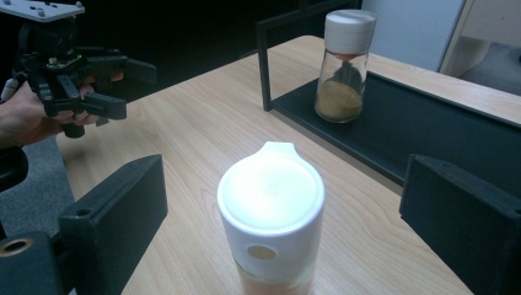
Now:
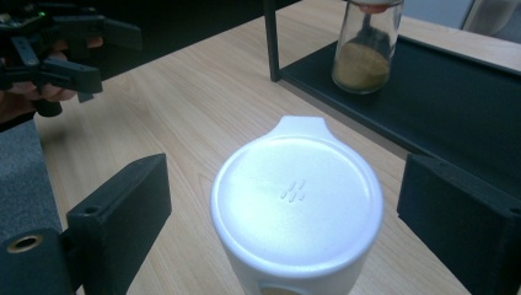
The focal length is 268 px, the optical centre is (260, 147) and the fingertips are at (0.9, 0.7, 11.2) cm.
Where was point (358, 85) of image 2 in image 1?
[335, 116]
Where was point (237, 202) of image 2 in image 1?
[234, 195]
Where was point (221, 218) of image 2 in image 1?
[224, 205]
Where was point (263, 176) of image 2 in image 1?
[251, 180]
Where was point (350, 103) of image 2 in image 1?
[329, 131]
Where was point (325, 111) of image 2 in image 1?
[308, 137]
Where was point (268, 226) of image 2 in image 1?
[254, 209]
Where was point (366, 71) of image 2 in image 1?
[342, 105]
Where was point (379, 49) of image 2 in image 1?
[353, 86]
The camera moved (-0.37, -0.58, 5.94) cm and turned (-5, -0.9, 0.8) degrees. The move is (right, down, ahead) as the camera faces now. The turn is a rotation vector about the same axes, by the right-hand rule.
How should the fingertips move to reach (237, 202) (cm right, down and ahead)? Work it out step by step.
In image 1: (234, 195)
Lens distortion: small
With the camera's turn undone = (234, 195) rotated by (5, 0.9, -0.8) degrees = (239, 171)
Shift in y = 171 − 202 = -31 px
Pixels from centre = 171 − 147 = 24 px
Depth = (focal length × move down − pixels from centre × move ahead) / shift = (268 × (-0.58) − 24 × 5.94) / (-31) = (-155.44 − 142.56) / (-31) = -298 / (-31) = 9.6 cm
Right of the camera = (x − centre x) × depth / focal length = (237 − 260) × 9.6 / 268 = -0.8 cm
Down from the camera = (y − centre y) × depth / focal length = (202 − 147) × 9.6 / 268 = 2.0 cm
From the fingertips = (right, down, depth) − fingertips = (-0.8, 2.0, 9.6) − (0.9, 0.7, 11.2) = (-1.7, 1.3, -1.6) cm
Between the fingers? yes
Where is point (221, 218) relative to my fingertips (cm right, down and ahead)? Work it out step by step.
In image 1: (224, 205)
Lens distortion: small
With the camera's turn undone = (224, 205) rotated by (5, 0.9, -0.8) degrees = (229, 181)
Shift in y = 181 − 218 = -37 px
Pixels from centre = 181 − 147 = 34 px
Depth = (focal length × move down − pixels from centre × move ahead) / shift = (268 × (-0.58) − 34 × 5.94) / (-37) = (-155.44 − 201.96) / (-37) = -357.4 / (-37) = 9.7 cm
Right of the camera = (x − centre x) × depth / focal length = (221 − 260) × 9.7 / 268 = -1.4 cm
Down from the camera = (y − centre y) × depth / focal length = (218 − 147) × 9.7 / 268 = 2.6 cm
From the fingertips = (right, down, depth) − fingertips = (-1.4, 2.6, 9.7) − (0.9, 0.7, 11.2) = (-2.3, 1.9, -1.5) cm
Between the fingers? maybe
